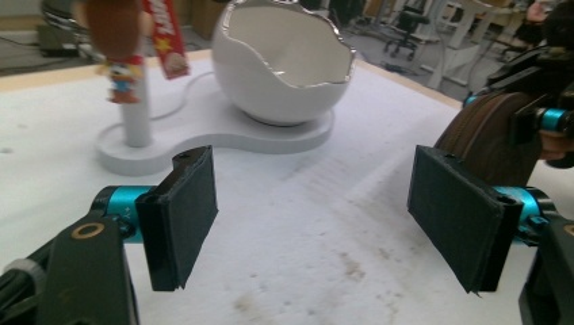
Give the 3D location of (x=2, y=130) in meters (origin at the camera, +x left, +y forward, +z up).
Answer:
(0.224, 0.230, 0.025)

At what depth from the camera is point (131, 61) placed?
0.162 metres

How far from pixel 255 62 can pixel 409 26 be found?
3.715 meters

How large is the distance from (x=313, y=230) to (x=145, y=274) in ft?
0.365

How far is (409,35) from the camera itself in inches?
138.01

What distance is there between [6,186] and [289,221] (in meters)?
0.188

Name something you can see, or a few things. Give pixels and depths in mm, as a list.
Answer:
- pouch (485,138): 201 mm

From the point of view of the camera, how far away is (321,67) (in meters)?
0.317

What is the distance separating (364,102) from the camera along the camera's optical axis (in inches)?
16.80

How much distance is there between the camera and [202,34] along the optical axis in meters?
2.419

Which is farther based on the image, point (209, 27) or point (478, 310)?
point (209, 27)

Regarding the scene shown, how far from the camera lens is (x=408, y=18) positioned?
3172 mm

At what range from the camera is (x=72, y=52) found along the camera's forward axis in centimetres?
169.4

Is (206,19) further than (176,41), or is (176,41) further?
(206,19)

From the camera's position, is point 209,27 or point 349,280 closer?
point 349,280

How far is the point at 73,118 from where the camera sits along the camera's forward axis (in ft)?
0.853

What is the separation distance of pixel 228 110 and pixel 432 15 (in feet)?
12.830

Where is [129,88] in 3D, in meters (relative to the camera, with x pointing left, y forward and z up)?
(0.092, 0.170, 0.043)
